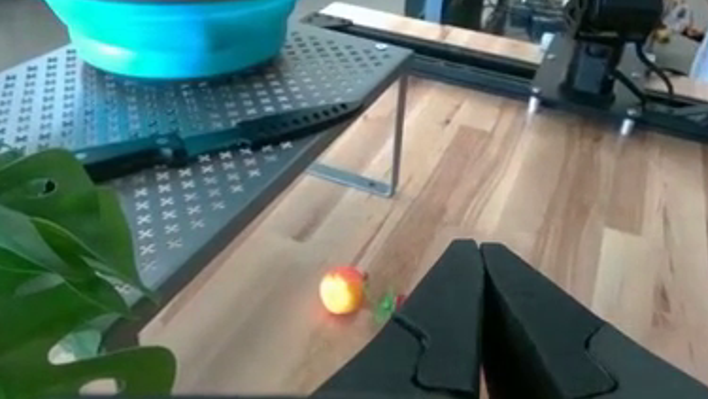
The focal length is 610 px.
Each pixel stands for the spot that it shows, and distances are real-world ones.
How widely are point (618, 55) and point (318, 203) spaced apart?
1.250ft

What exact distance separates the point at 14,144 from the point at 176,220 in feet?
0.386

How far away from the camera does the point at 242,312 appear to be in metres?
0.437

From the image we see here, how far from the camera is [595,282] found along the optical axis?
464 millimetres

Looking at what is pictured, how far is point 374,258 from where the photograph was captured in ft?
1.588

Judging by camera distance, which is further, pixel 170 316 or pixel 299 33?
pixel 299 33

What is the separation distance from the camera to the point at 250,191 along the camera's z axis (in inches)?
12.68

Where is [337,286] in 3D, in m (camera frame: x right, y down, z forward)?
(-0.010, 0.059, 0.424)

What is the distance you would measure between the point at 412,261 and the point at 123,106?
0.233 m

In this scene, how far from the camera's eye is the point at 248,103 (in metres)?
0.402

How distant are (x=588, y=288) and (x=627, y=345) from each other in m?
0.423

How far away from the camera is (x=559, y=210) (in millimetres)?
539

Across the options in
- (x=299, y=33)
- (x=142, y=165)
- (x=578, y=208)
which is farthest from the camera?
(x=578, y=208)

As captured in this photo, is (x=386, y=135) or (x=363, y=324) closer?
(x=363, y=324)

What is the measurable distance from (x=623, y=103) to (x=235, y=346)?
0.503 meters

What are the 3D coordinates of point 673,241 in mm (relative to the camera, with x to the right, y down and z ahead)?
(278, 37, 506)

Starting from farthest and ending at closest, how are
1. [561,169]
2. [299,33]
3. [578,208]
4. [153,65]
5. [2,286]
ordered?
[561,169]
[578,208]
[299,33]
[153,65]
[2,286]

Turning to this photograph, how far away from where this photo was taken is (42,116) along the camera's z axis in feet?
1.231

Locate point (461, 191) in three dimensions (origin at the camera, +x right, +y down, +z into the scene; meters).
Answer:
(0.100, -0.007, 0.558)

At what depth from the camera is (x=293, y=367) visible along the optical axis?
39.9 centimetres

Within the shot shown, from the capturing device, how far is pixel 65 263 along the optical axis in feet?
0.643

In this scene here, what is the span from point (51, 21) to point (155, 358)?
3.093 m

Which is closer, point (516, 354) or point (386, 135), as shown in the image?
point (516, 354)
